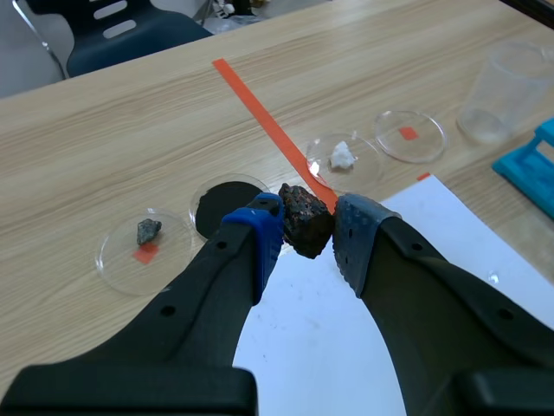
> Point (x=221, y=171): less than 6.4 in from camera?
Nope.
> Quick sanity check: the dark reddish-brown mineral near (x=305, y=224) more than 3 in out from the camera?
Yep.
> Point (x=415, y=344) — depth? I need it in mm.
96 mm.
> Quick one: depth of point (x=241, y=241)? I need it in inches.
4.2 in.
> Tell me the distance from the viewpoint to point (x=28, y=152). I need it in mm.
407 mm.
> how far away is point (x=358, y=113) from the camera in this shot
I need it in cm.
45.6 cm.
